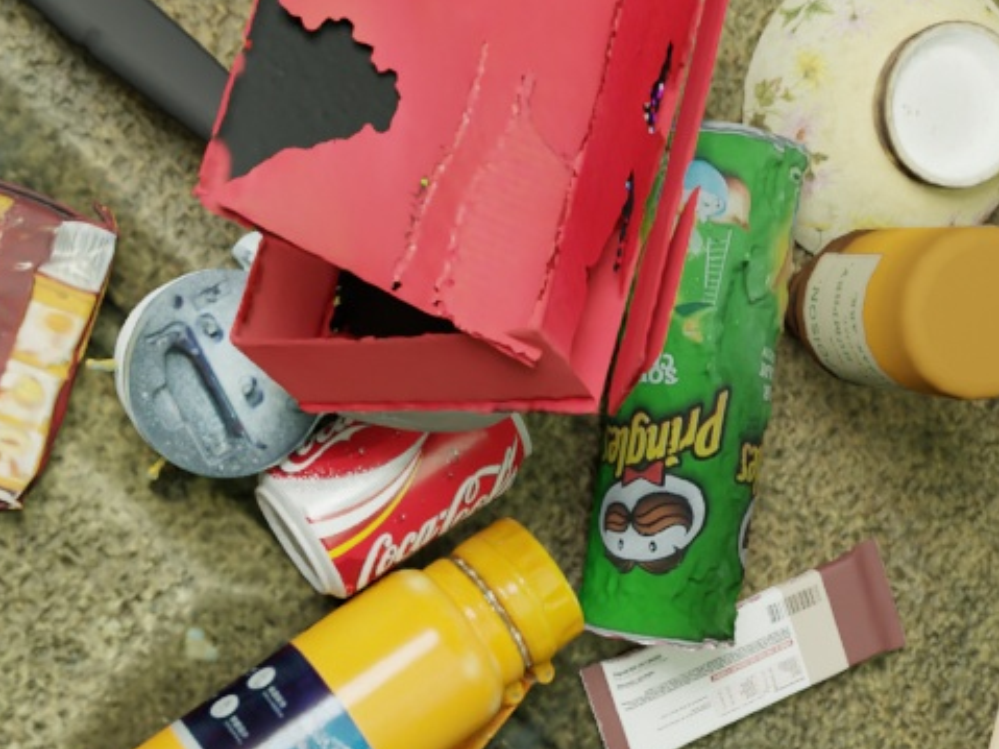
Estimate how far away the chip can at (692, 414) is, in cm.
82.5
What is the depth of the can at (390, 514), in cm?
79.4
